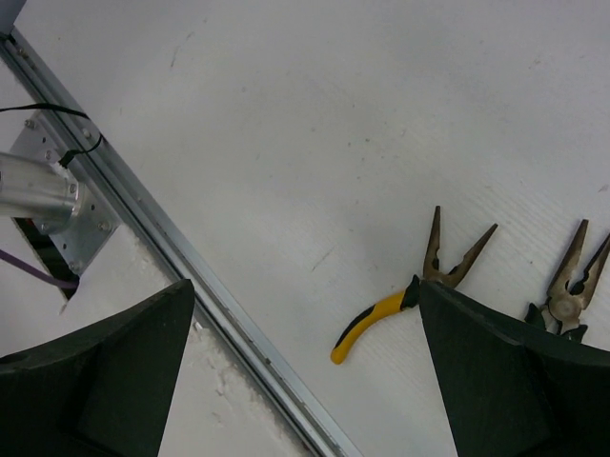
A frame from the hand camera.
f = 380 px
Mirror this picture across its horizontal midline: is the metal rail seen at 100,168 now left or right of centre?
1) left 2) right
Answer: 1
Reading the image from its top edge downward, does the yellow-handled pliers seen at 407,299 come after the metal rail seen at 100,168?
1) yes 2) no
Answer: 1
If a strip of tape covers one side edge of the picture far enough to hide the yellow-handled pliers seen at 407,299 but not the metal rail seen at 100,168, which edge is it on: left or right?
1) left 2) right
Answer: 2
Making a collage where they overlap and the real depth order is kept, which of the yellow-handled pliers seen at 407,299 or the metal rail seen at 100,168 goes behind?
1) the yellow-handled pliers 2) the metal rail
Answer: 2
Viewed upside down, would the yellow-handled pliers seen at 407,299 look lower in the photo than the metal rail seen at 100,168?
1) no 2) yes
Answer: 1
